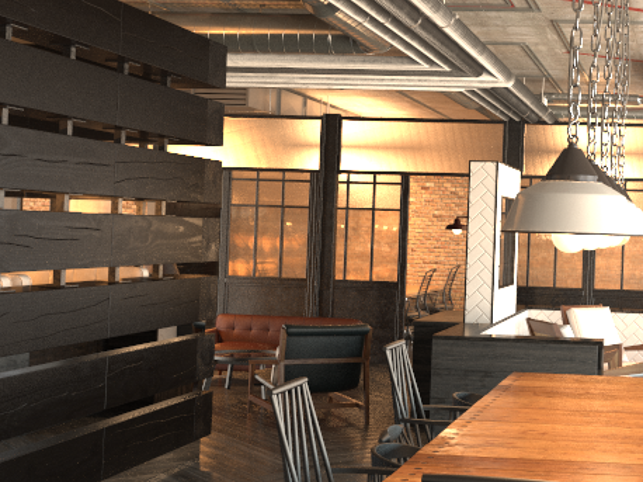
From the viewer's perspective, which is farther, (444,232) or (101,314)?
(444,232)

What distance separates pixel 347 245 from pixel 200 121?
6.13 metres

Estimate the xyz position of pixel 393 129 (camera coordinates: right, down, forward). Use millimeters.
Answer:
(787, -1181, 12529)

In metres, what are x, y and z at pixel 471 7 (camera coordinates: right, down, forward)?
(1.03, -1.61, 8.01)

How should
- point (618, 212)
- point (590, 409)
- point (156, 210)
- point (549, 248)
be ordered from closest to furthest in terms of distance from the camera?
1. point (618, 212)
2. point (590, 409)
3. point (156, 210)
4. point (549, 248)

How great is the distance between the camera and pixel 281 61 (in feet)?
28.5

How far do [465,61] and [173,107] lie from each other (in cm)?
200

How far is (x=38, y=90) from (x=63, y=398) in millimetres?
1557

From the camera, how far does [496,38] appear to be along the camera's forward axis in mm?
9249

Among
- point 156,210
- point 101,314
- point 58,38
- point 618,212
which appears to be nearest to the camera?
point 618,212

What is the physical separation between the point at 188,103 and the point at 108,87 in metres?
1.03

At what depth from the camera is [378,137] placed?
12.6 m

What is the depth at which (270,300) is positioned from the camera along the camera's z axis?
14.0m

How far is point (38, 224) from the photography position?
19.8 feet

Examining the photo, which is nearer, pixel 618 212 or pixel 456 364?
pixel 618 212

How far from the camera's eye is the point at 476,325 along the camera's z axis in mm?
8990

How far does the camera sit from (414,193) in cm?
1734

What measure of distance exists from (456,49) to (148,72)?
6.33 feet

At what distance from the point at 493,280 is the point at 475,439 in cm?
495

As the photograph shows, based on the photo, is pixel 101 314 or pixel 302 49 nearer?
pixel 101 314

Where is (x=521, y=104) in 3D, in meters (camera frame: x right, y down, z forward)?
(1.86, -1.27, 10.77)

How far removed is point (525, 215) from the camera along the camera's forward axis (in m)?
2.87

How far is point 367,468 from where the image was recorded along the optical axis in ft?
13.7
